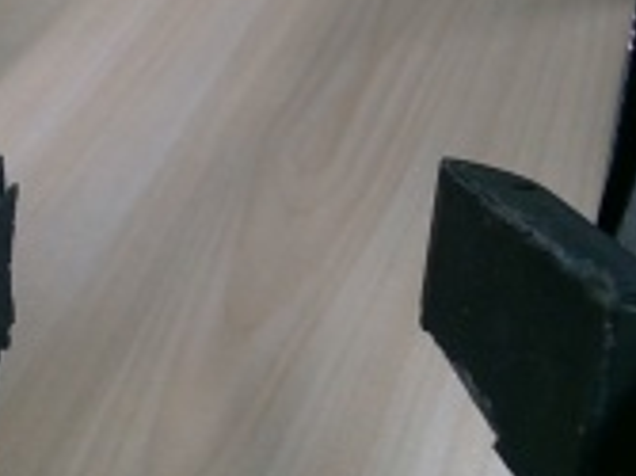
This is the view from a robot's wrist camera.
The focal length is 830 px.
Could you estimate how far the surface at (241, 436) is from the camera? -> 17.5 centimeters, roughly.
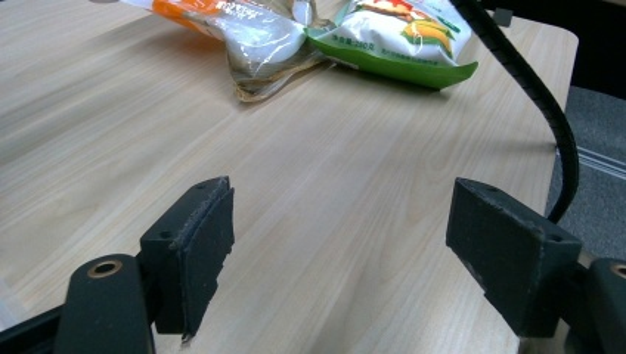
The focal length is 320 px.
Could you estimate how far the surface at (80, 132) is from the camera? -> 23.9 centimeters, roughly.
